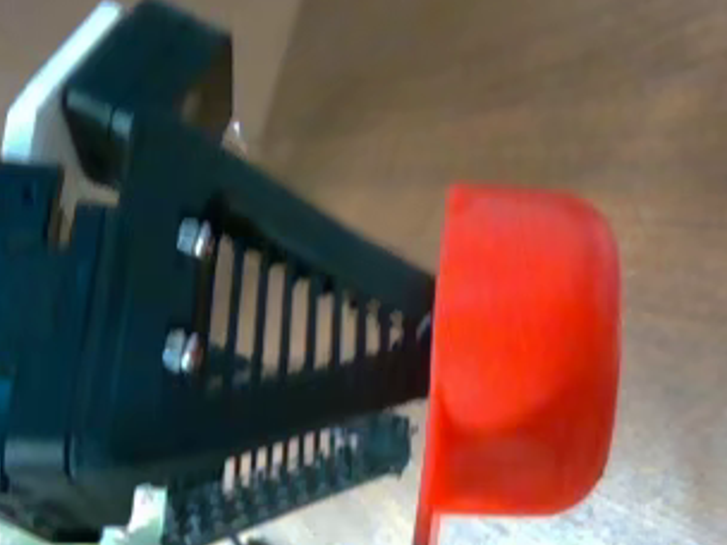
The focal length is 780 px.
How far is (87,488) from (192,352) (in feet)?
0.089

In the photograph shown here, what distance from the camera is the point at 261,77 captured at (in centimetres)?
91.0

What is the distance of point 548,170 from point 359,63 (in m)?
0.333

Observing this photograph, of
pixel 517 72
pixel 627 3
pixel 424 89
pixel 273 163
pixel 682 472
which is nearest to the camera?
pixel 682 472

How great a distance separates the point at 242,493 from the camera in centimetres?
22.9

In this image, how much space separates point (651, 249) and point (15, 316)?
0.740ft

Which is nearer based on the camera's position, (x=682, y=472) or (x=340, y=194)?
(x=682, y=472)

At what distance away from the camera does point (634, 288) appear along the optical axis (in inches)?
11.38

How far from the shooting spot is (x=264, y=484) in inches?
9.02

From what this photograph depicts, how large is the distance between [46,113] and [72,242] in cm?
6.7

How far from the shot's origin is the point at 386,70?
0.595 m

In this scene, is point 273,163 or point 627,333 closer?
point 627,333

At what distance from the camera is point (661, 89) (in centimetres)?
30.7

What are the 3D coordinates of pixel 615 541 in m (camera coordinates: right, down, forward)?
(0.089, 0.095, 0.262)

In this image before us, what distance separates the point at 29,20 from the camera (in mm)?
814

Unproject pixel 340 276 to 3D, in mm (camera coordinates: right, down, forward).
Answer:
(-4, 1, 149)

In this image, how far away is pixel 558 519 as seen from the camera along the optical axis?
29.0cm

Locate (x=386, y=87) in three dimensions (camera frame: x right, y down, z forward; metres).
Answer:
(0.018, -0.137, 0.585)

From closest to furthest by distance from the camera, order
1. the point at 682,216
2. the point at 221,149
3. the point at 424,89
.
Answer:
1. the point at 221,149
2. the point at 682,216
3. the point at 424,89

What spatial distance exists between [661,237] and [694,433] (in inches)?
3.04

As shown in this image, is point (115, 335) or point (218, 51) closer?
point (115, 335)

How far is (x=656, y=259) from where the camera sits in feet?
0.927

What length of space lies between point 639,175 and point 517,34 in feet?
0.510
